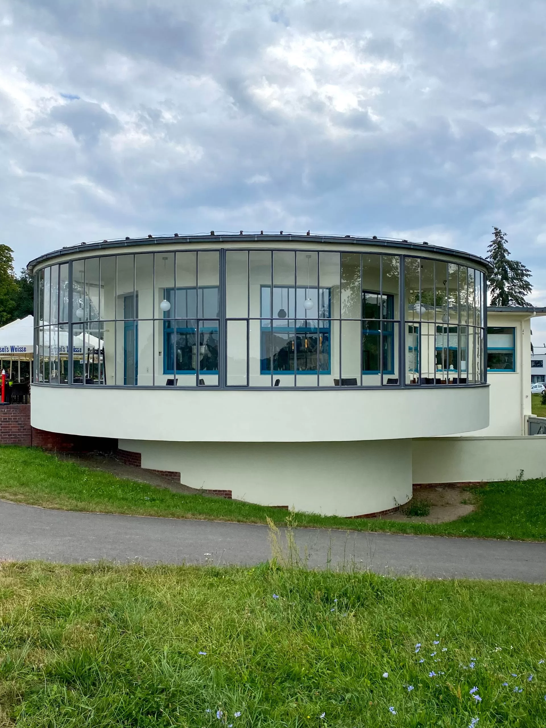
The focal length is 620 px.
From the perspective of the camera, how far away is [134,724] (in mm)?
3830

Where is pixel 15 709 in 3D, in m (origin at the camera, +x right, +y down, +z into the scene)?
(-1.61, 2.16, 3.84)

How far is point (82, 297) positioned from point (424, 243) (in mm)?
8077

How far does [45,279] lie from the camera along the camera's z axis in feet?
50.6

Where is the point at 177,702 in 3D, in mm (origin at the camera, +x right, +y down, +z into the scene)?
(-621, 2211, 4016)

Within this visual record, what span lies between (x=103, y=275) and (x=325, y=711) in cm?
1278

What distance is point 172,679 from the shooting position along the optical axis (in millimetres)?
4207

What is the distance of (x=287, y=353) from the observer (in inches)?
532

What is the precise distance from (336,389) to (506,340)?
12.7 metres

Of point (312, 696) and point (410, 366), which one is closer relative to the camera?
point (312, 696)

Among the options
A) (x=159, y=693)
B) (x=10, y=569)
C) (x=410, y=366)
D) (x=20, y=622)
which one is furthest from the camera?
(x=410, y=366)

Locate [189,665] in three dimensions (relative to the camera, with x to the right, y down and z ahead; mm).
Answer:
(-604, 2181, 4449)

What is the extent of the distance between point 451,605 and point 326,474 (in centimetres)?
809

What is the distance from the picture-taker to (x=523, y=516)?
577 inches

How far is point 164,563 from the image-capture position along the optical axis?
7797 mm

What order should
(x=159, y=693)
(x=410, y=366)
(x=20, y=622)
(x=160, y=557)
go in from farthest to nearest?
(x=410, y=366)
(x=160, y=557)
(x=20, y=622)
(x=159, y=693)

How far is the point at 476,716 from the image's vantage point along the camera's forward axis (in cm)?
387

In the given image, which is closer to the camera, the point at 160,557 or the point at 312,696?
the point at 312,696

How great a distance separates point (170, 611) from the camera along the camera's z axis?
5441 mm

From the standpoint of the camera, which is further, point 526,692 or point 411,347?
point 411,347

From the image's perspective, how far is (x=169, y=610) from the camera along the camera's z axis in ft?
18.0

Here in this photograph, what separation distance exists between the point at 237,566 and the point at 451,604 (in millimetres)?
2688

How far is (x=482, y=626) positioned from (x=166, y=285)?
10.9 metres
